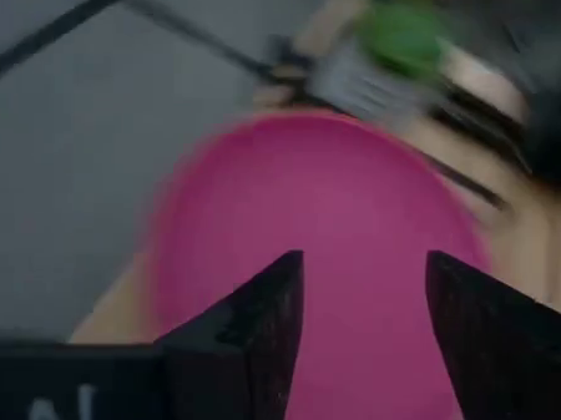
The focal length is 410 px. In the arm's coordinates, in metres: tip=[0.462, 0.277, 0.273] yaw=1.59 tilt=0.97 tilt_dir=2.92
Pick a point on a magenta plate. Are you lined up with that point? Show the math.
Magenta plate: pixel (322, 211)
Spot straight below the gripper: (280, 362)
Error right in the image ≈ 0.020 m
Error up in the image ≈ 0.094 m
Image right, in the arm's axes = (cos(yaw), sin(yaw)) = (cos(1.59), sin(1.59)) = (-0.019, 1.000)
Image up, in the arm's axes = (-sin(yaw), cos(yaw)) = (-1.000, -0.019)
Move = error right × image right + error up × image up = 0.020 × (-0.019, 1.000) + 0.094 × (-1.000, -0.019) = (-0.094, 0.018) m
Target = tip + move = (0.462, 0.277) + (-0.094, 0.018) = (0.368, 0.295) m
Length of the move = √((-0.094)² + 0.018²) = 0.096 m
Lined up (within 0.02 m)? 0.096 ≥ 0.02, so no
